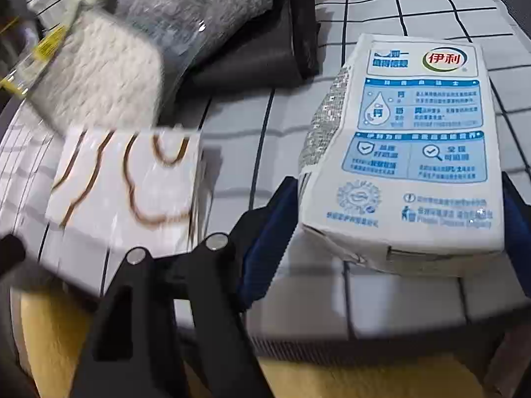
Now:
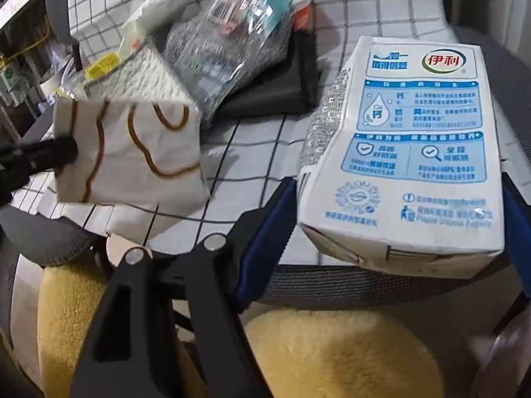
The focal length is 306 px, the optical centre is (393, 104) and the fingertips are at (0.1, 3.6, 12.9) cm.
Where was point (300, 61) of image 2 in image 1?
[293, 12]
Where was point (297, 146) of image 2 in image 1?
[295, 138]
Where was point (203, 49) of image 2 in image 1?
[154, 8]
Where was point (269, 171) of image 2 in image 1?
[258, 162]
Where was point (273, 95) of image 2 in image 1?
[255, 63]
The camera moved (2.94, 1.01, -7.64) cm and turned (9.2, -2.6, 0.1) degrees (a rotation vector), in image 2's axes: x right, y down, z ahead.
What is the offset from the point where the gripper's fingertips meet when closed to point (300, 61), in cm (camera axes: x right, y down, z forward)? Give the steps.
In image 1: (293, 12)
Lens distortion: too large to triangulate
Depth: about 27.4 cm
Right of the camera: about -8.6 cm
Down from the camera: about -4.1 cm
Offset = (right, down, depth) - fingertips = (-8.6, -4.1, 27.4) - (0.1, 3.6, 12.9) = (-8.7, -7.7, 14.5) cm
Between the fingers? no
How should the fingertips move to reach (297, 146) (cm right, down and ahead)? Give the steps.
In image 1: (295, 138)
Lens distortion: small
Corrected for the turn = (295, 138) rotated by (-9.2, 2.6, -0.1) degrees = (307, 188)
Shift in y = 188 - 146 = 42 px
Pixels from centre = 188 - 104 = 84 px
Depth = (focal length * move down - pixels from centre * move ahead) / shift = (306 * 1.01 - 84 * (-7.64)) / 42 = (309.06 - (-641.76)) / 42 = 950.82 / 42 = 22.6 cm
Right of the camera: about -7.4 cm
Down from the camera: about 3.2 cm
Offset = (right, down, depth) - fingertips = (-7.4, 3.2, 22.6) - (0.1, 3.6, 12.9) = (-7.5, -0.4, 9.7) cm
Between the fingers? no
